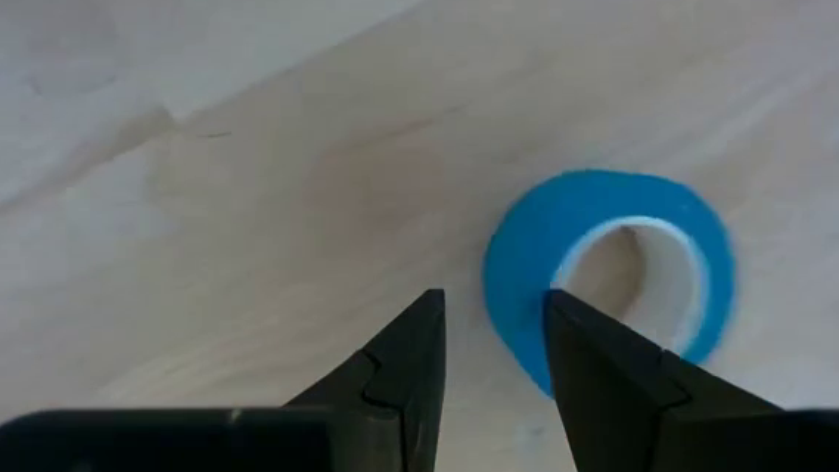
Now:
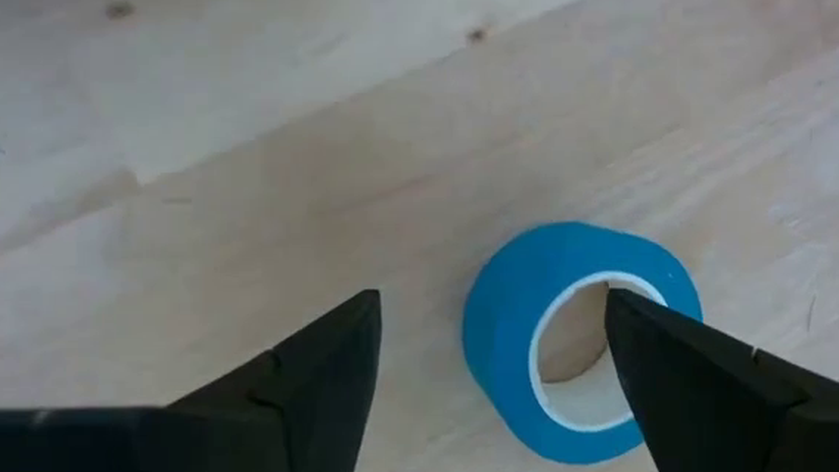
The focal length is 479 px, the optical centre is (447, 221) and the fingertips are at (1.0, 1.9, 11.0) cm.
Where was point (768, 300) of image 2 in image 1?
[827, 231]
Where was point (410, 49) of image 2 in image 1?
out of view
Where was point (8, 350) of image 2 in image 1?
[65, 286]
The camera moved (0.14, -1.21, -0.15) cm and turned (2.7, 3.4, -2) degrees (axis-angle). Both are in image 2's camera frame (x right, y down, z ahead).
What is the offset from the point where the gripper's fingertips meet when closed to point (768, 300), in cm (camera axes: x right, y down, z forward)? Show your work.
In image 1: (827, 231)
Lens distortion: small
With the camera's turn undone = (827, 231) rotated by (-2.7, -3.4, 2) degrees = (783, 265)
Parallax in y = 265 - 300 = -35 px
Pixels from centre = 265 - 221 = 44 px
Depth = (focal length × move down - pixels from centre × move ahead) / parallax = (479 × (-1.21) - 44 × (-0.15)) / (-35) = (-579.59 - (-6.6)) / (-35) = -572.99 / (-35) = 16.4 cm
Right of the camera = (x - centre x) × depth / focal length = (768 - 447) × 16.4 / 479 = 11.0 cm
Down from the camera = (y - centre y) × depth / focal length = (300 - 221) × 16.4 / 479 = 2.7 cm
From the fingertips = (right, down, depth) - fingertips = (11.0, 2.7, 16.4) - (1.0, 1.9, 11.0) = (10.0, 0.8, 5.4) cm
Between the fingers? no
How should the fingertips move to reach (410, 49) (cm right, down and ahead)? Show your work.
In image 1: out of view, so can't triangulate
Depth ≈ 12.3 cm
Right of the camera = (x - centre x) × depth / focal length = (410 - 447) × 12.3 / 479 = -1.0 cm
Down from the camera = (y - centre y) × depth / focal length = (49 - 221) × 12.3 / 479 = -4.4 cm
From the fingertips = (right, down, depth) - fingertips = (-1.0, -4.4, 12.3) - (1.0, 1.9, 11.0) = (-2.0, -6.3, 1.3) cm
Between the fingers? no
